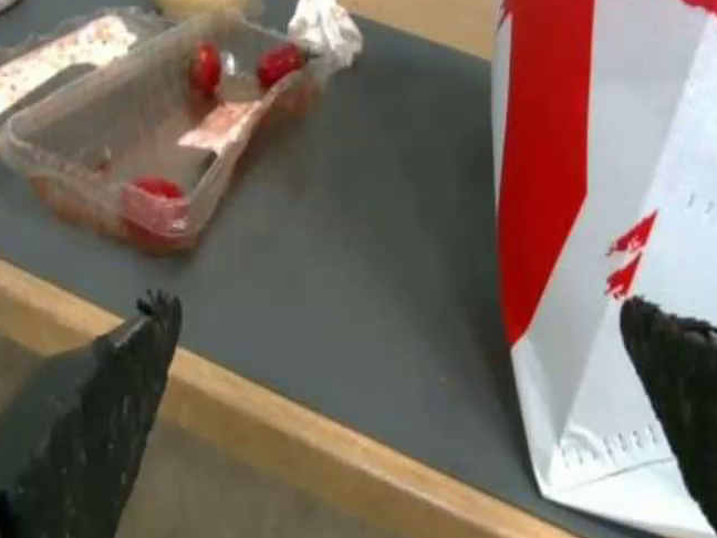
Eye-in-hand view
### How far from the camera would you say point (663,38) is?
15 centimetres

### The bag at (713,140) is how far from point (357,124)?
26 centimetres

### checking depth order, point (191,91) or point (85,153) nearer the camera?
Point (85,153)

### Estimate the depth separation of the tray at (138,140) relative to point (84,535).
23 centimetres

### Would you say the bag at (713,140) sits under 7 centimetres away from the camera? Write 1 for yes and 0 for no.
0

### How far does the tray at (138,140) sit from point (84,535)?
26 centimetres

